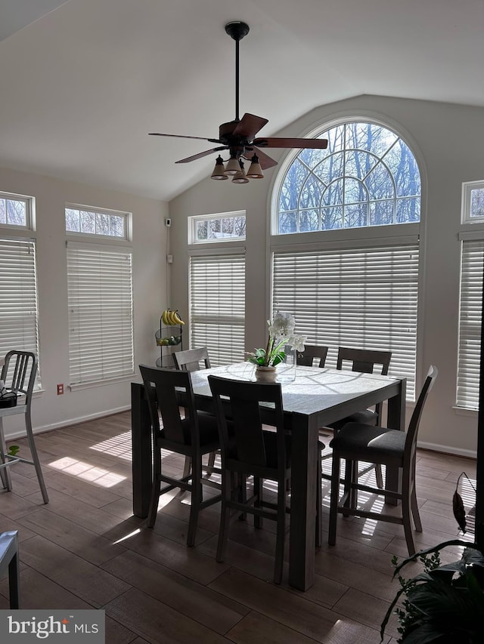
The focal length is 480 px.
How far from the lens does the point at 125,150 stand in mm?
4906

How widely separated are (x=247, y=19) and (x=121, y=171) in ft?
7.76

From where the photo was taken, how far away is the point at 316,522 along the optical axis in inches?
113

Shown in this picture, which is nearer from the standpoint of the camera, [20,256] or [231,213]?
[20,256]

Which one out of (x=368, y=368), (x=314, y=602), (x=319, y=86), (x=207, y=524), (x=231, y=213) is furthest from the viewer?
(x=231, y=213)

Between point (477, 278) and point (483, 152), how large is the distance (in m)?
1.06

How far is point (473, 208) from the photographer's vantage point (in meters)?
4.21

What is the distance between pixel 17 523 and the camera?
10.0 ft

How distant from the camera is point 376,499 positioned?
11.4 feet

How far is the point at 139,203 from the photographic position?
5.89 meters

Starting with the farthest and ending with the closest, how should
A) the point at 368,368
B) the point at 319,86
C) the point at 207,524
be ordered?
the point at 319,86 > the point at 368,368 > the point at 207,524

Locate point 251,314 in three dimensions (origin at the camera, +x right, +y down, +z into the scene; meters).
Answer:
(0.11, -0.09, 5.58)

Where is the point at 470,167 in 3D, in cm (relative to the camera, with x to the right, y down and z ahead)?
(197, -134, 414)

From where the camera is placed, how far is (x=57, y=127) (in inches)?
167

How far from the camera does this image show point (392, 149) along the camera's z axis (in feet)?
15.2

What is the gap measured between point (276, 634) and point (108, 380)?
3.99 meters

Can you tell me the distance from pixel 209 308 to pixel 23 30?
138 inches

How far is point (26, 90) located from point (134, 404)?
8.50ft

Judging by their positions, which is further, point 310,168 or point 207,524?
point 310,168

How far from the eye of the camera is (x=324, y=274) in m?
5.05

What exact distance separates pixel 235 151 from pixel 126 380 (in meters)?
3.60

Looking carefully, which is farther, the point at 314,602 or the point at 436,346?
the point at 436,346

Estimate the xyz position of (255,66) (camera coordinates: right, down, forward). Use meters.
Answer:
(0.11, -2.15, 4.03)
